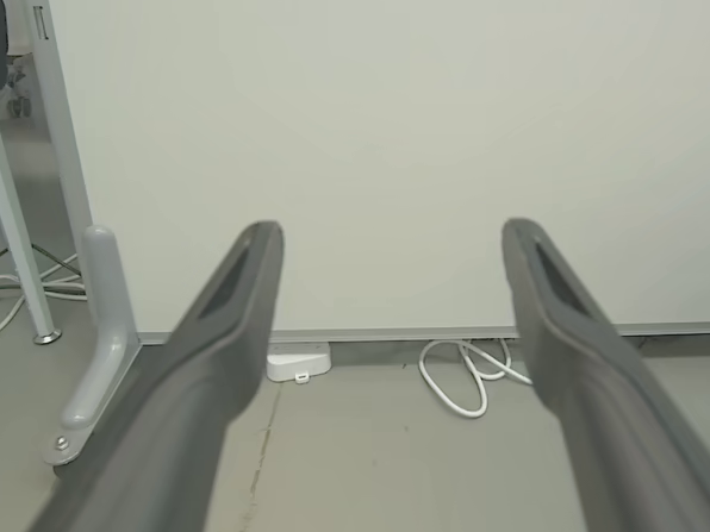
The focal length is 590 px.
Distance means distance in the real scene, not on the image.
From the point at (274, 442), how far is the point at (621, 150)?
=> 56.7 cm
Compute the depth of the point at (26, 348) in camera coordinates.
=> Roughly 96.7 cm.
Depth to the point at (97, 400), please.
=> Depth: 75.0 cm.
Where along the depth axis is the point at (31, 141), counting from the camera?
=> The depth is 185.3 cm.
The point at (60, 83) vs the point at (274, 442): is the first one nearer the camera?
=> Yep
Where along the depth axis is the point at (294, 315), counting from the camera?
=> About 82.7 cm from the camera.
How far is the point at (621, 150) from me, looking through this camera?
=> Maybe 68.0 cm.
